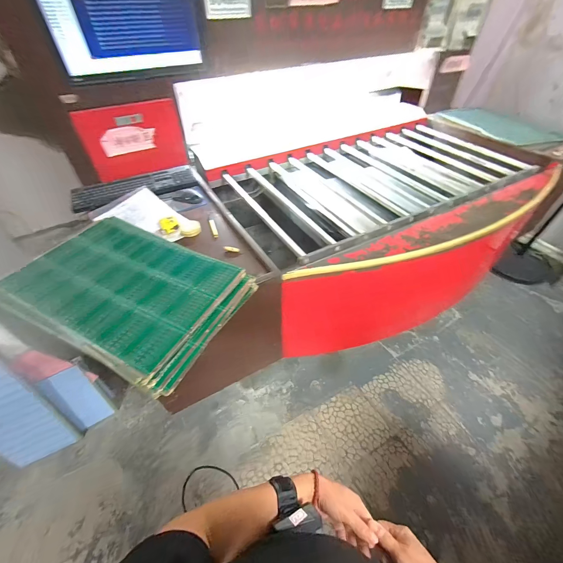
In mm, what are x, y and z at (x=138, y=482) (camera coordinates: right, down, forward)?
(-630, 887, 1188)

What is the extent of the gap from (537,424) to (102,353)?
190.9 centimetres

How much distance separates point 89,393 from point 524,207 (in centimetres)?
189.4

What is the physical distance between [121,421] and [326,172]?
1534 millimetres

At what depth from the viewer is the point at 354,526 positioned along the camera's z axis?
0.419m

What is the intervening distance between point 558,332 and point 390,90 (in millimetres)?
1819

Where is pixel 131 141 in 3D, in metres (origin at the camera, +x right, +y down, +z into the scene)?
(-0.552, -0.513, 1.037)

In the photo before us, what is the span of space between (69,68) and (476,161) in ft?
5.026

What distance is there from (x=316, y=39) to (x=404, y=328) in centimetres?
157.6

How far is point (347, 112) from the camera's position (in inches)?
71.57

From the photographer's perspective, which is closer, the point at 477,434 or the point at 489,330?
the point at 477,434

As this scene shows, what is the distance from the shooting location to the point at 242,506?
16.10 inches

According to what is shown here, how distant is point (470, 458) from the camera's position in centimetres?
128.2

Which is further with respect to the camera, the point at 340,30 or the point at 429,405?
the point at 429,405

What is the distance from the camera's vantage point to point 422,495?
46.41 inches

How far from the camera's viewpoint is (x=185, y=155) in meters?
1.170

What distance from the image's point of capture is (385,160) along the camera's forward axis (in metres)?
1.358

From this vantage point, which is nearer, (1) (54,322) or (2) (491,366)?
(1) (54,322)

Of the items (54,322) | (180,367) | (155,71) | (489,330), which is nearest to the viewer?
(180,367)

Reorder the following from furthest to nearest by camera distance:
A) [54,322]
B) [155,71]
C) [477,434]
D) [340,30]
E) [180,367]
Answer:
[477,434]
[340,30]
[155,71]
[54,322]
[180,367]

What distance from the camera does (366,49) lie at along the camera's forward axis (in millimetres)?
1255

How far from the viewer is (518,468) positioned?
126.4cm

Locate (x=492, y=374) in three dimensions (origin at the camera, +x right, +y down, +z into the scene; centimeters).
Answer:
(119.0, 53.1, 159.0)
